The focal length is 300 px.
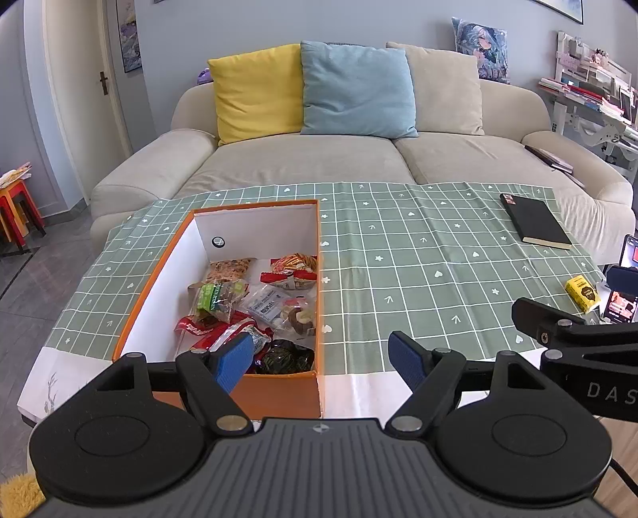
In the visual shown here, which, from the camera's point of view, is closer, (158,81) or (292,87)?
(292,87)

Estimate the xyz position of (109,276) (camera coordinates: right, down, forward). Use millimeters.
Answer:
(-439, 22, 507)

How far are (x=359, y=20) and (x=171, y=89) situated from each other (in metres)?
1.021

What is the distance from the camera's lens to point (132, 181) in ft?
2.502

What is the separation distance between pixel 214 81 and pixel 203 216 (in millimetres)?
915

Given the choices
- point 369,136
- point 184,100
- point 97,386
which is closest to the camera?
point 97,386

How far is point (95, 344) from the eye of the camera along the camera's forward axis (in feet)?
1.240

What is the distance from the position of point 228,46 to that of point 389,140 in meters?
0.946

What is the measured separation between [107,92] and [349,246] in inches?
115.30

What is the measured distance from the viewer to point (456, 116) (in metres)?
1.025

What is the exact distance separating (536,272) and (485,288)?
13.6 centimetres

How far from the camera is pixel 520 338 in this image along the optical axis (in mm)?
354

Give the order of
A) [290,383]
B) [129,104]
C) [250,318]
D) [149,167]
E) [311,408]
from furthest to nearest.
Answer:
[129,104] → [149,167] → [250,318] → [311,408] → [290,383]

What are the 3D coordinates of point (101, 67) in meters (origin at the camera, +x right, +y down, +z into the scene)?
(-2.007, -1.826, 1.696)

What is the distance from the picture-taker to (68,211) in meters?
1.631

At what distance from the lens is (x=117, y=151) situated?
2.219 metres

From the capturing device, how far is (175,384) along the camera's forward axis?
8.4 cm

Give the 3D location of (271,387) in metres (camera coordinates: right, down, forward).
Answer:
(-0.041, 0.102, 0.236)

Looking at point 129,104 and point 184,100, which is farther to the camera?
point 129,104

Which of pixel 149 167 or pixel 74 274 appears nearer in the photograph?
pixel 149 167

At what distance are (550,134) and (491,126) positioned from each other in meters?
0.358

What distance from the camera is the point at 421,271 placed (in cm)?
47.5

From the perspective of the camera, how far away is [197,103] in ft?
3.724
